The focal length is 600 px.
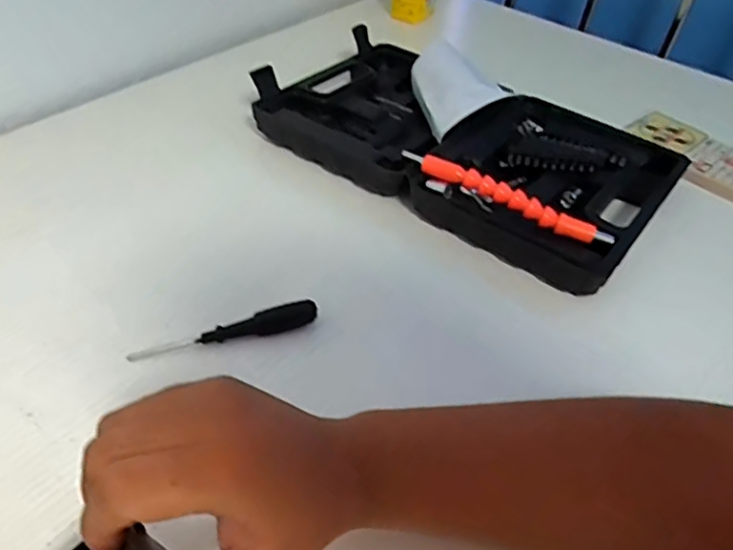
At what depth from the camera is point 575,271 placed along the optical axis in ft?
1.359

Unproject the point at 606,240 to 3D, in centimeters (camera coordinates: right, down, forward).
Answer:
(17.6, -2.5, 44.3)

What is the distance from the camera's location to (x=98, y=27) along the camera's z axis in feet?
4.539

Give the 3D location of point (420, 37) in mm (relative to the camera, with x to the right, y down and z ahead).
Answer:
(75, -329, 846)

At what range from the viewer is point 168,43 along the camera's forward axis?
1.389 m

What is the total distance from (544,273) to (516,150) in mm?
148

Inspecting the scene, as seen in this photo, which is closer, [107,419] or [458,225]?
[107,419]

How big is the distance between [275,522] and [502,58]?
3.121 ft

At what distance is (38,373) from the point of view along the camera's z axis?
13.68 inches

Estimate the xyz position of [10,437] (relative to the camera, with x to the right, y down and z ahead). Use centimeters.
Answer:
(-19.3, 8.8, 31.7)

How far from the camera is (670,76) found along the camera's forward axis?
2.577 ft

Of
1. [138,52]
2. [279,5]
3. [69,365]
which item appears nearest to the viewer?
[69,365]

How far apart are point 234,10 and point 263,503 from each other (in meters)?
1.296

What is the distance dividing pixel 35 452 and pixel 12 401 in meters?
0.039

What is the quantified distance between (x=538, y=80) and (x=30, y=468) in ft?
3.066

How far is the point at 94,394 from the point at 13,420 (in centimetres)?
4.3

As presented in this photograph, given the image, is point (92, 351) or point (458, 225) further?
point (458, 225)

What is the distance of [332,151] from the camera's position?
50.8 cm

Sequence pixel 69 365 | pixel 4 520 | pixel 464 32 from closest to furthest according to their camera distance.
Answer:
1. pixel 4 520
2. pixel 69 365
3. pixel 464 32

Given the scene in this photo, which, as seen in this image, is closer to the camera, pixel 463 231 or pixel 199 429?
pixel 199 429

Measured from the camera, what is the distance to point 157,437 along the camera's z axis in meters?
0.207

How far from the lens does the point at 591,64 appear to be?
0.868 meters

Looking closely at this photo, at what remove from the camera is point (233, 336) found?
0.376m
